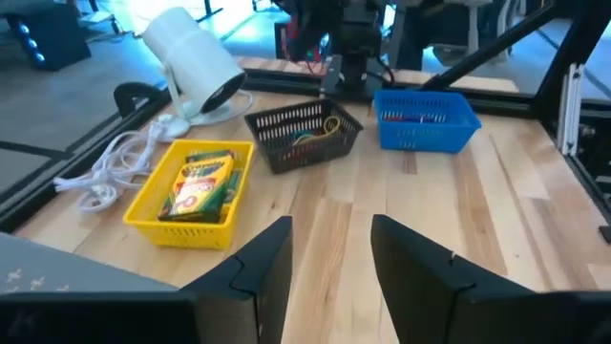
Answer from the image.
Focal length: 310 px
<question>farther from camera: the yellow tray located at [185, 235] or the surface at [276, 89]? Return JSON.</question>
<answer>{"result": "surface at [276, 89]"}</answer>
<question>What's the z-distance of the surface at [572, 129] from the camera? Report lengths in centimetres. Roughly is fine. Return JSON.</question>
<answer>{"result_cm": 50}</answer>
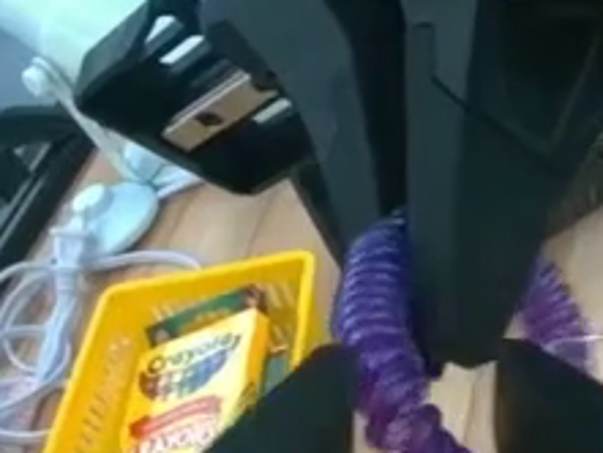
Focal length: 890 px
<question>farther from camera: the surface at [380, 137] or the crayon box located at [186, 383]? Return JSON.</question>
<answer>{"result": "crayon box located at [186, 383]"}</answer>
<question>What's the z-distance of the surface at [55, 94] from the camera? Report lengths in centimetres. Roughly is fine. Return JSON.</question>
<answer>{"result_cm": 52}</answer>
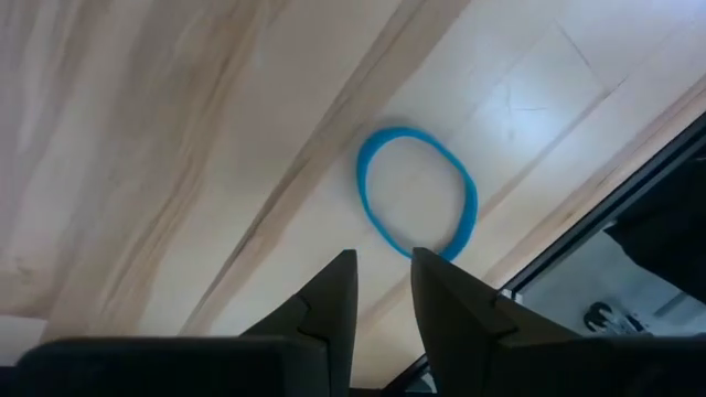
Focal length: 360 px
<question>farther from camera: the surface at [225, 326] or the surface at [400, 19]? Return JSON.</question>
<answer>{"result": "surface at [225, 326]"}</answer>
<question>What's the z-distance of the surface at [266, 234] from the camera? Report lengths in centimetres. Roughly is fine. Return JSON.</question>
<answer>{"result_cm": 14}</answer>
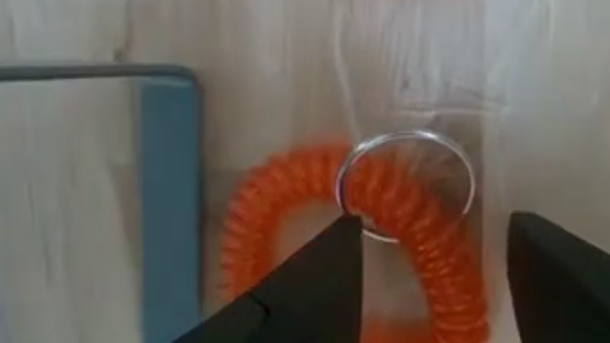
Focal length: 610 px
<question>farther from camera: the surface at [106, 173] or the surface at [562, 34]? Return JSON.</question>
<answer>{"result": "surface at [106, 173]"}</answer>
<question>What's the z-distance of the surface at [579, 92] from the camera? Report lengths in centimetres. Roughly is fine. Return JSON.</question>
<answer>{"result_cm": 10}</answer>
